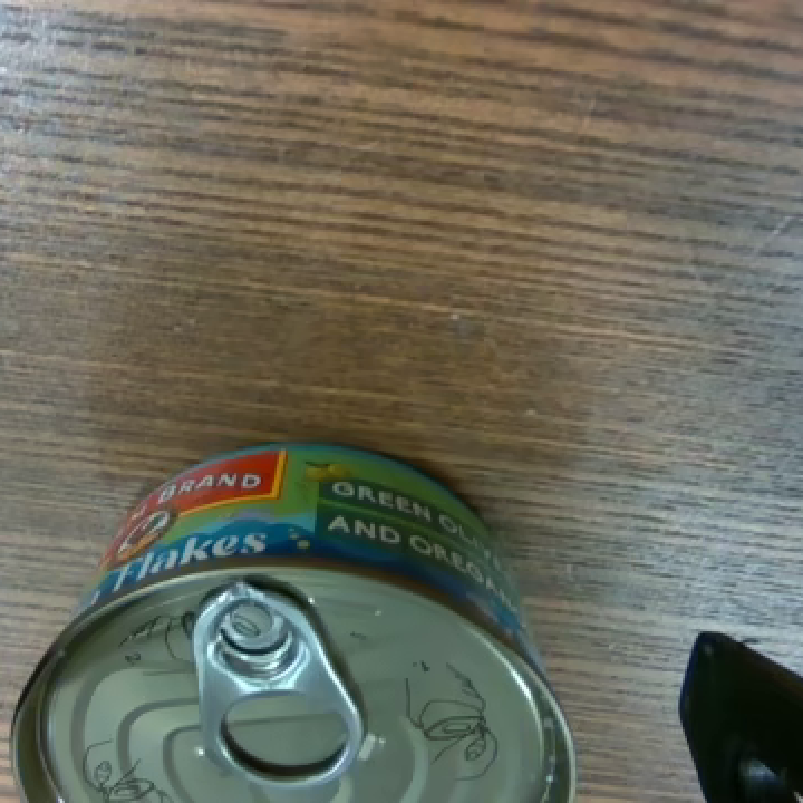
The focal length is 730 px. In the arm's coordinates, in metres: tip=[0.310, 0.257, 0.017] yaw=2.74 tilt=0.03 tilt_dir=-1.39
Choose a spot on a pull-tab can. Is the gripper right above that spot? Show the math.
Pull-tab can: at (288, 661)
Spot straight below the gripper: (332, 665)
Gap right in the image: about -0.006 m
Gap up in the image: about 0.004 m
Image right, in the arm's axes = (cos(yaw), sin(yaw)) = (cos(2.74), sin(2.74)) = (-0.920, 0.391)
Image up, in the arm's axes = (-sin(yaw), cos(yaw)) = (-0.391, -0.920)
Move = gap right * image right + gap up * image up = -0.006 * (-0.920, 0.391) + 0.004 * (-0.391, -0.920) = (0.004, -0.006) m
New position = tip + move = (0.310, 0.257) + (0.004, -0.006) = (0.314, 0.251) m
Length of the move = sqrt(0.004^2 + (-0.006)^2) = 0.007 m
Lined up (within 0.02 m)? 0.007 < 0.02, so yes
